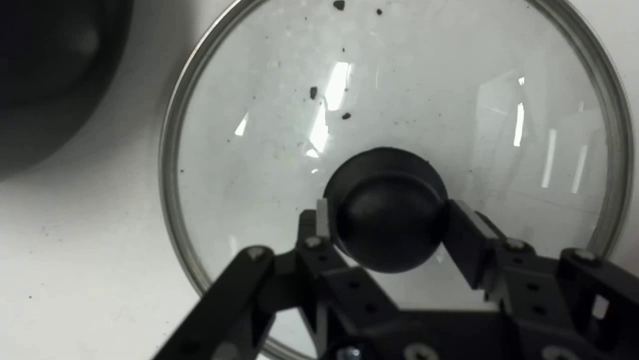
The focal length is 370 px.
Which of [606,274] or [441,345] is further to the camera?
[606,274]

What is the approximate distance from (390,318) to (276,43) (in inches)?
6.28

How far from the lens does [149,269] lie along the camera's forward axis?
24.2 cm

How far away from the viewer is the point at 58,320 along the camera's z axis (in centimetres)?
25.9

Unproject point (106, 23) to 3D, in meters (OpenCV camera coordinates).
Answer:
(-0.111, -0.082, 0.191)

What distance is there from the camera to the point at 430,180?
17.2 cm

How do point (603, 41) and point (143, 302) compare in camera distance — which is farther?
point (143, 302)

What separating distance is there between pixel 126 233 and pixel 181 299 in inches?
2.23

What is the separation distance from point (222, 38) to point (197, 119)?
0.047 m

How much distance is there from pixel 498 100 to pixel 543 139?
33 mm

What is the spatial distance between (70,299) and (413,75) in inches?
10.56

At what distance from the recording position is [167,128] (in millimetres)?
211

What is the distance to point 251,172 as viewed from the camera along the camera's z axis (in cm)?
21.7

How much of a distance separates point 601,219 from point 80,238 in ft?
1.044

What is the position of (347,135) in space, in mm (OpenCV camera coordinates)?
(15, -26, 206)

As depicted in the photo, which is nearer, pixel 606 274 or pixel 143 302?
pixel 606 274

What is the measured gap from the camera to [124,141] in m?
0.221

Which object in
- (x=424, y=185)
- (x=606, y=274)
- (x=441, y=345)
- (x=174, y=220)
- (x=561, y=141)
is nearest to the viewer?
(x=441, y=345)

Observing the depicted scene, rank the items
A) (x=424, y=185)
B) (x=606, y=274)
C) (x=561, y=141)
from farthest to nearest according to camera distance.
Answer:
1. (x=561, y=141)
2. (x=424, y=185)
3. (x=606, y=274)

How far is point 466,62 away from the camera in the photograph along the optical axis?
0.626 feet

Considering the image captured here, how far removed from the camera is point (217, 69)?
20.3 cm

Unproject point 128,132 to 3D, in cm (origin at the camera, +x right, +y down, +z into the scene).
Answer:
(-11.5, -2.9, 21.9)

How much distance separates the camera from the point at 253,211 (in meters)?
0.224
